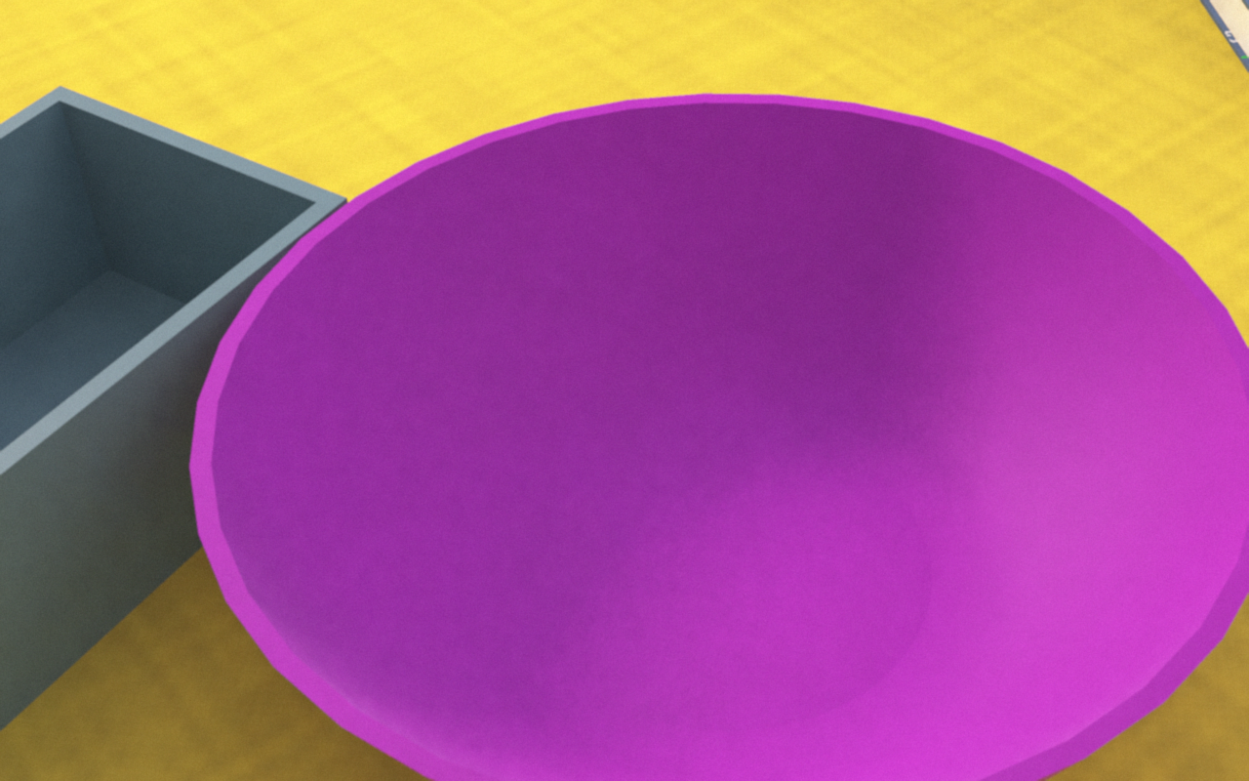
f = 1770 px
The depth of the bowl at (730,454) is 301 millimetres.
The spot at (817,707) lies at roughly 261 millimetres from the camera.
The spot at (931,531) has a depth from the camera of 286 millimetres.
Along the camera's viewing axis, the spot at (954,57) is 398 millimetres out.
